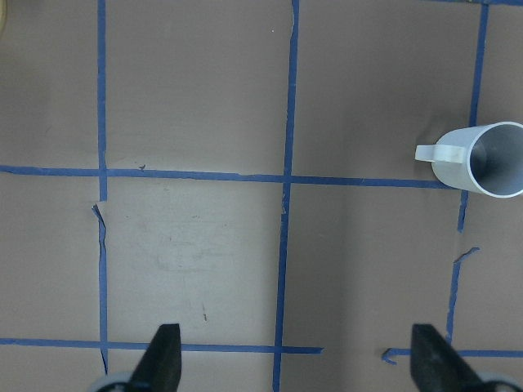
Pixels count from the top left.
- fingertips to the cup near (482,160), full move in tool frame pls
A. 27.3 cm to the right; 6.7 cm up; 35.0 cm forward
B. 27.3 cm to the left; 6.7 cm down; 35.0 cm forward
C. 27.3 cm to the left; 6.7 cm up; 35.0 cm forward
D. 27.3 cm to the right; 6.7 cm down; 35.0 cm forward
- A
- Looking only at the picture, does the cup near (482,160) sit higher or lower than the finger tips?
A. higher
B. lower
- A
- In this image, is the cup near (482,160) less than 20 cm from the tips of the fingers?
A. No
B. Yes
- A
